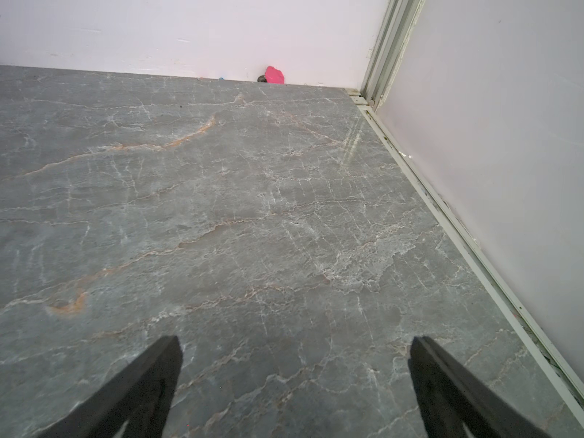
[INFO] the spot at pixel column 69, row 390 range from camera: 5.1 inches
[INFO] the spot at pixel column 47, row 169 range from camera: 8.4 inches
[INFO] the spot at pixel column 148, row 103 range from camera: 11.7 inches
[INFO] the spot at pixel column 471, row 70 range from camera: 11.2 inches
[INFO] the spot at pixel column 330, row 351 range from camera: 6.4 inches
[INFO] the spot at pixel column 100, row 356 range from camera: 5.6 inches
